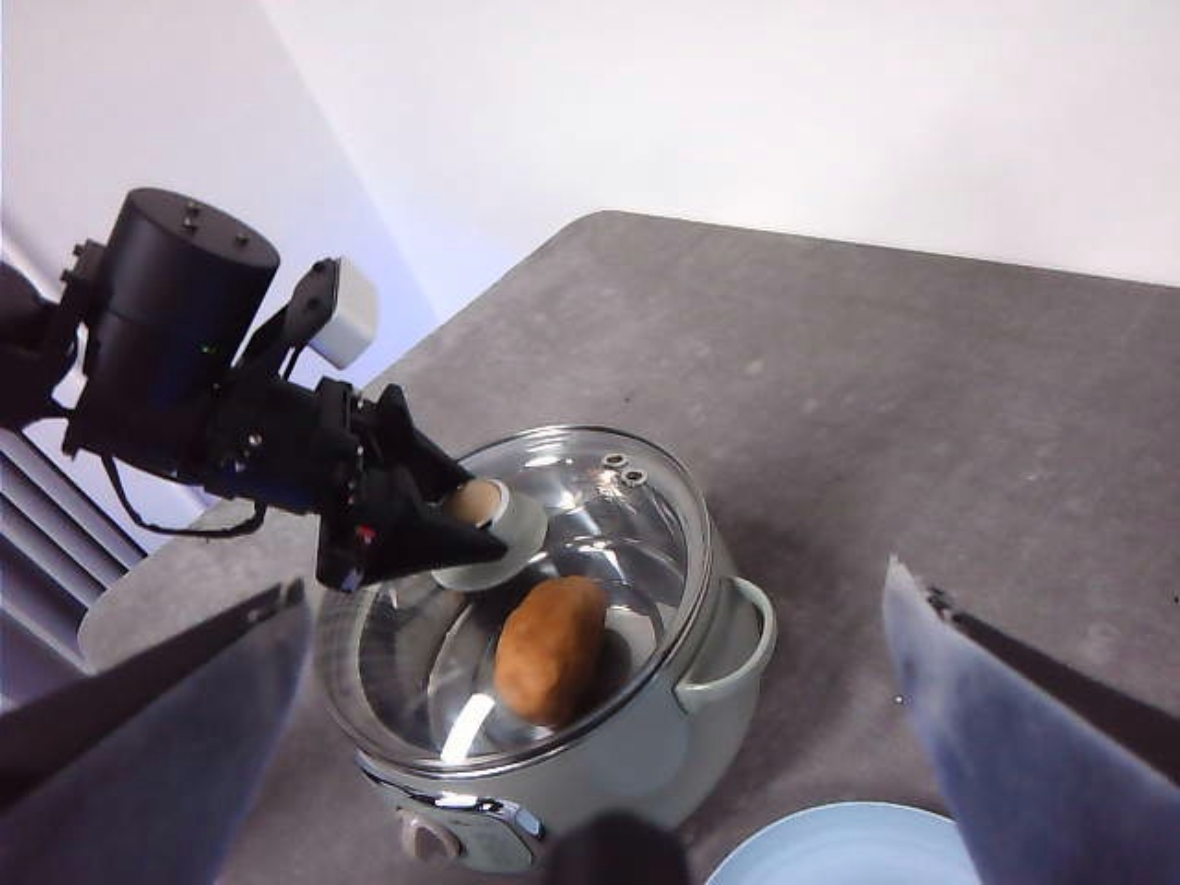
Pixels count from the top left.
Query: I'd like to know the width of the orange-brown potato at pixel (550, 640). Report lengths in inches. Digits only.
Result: 2.3
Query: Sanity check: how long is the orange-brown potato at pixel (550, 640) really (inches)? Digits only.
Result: 3.4
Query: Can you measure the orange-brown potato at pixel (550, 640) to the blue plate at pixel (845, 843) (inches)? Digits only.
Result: 7.4
